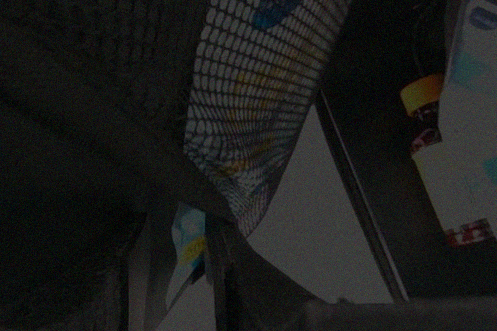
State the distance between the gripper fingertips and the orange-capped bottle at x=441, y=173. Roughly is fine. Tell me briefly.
0.19 m.
